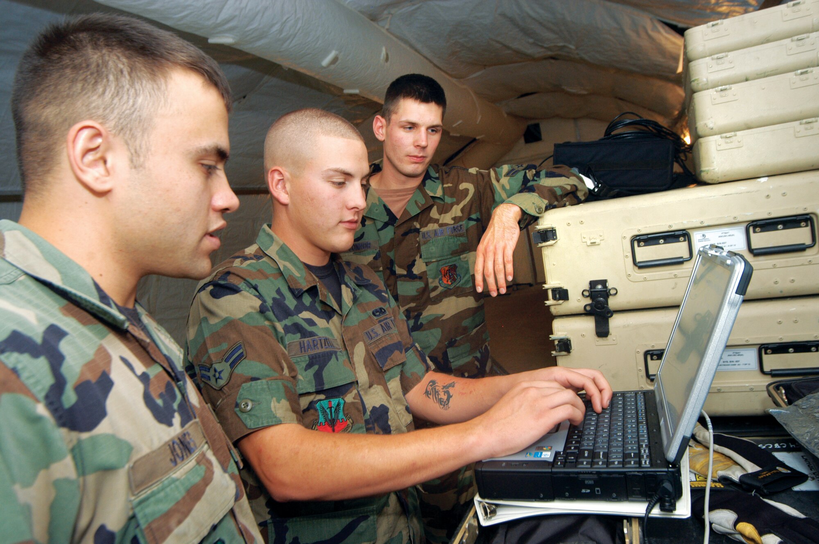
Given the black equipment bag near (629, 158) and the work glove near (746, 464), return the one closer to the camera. work glove
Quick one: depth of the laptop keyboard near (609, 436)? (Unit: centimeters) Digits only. 86.4
